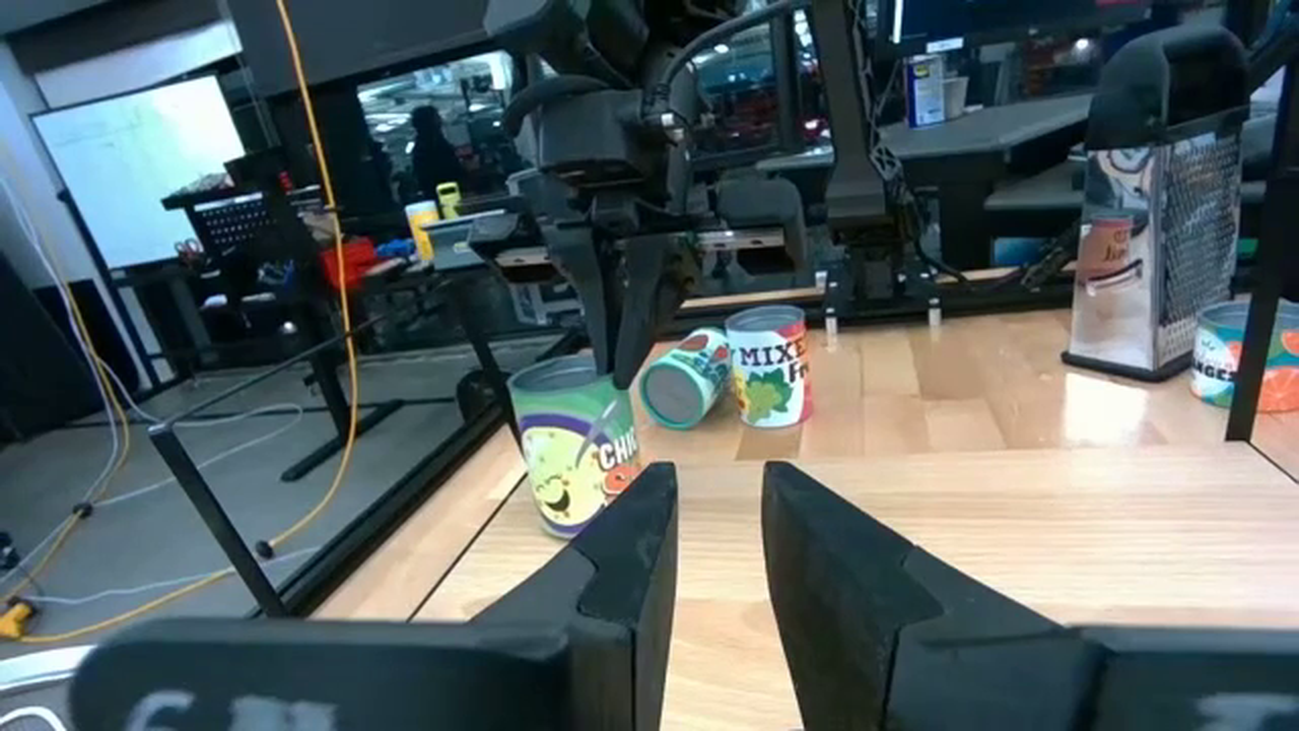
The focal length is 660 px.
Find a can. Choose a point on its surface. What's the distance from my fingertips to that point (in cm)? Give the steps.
Where the fingertips would meet: pixel (716, 488), depth ≈ 11.0 cm
Can: pixel (571, 405), depth ≈ 33.2 cm
Ahead = object depth - fingertip depth = 33.2 - 11.0 = 22.2 cm
Right of the fingertips ≈ -5.3 cm
Down from the fingertips ≈ -0.3 cm
Distance = √(ahead² + right² + down²) = √(22.2² + (-5.3)² + (-0.3)²) = 22.8 cm
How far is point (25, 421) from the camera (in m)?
3.560
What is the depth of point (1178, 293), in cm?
49.2
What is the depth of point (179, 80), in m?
3.401
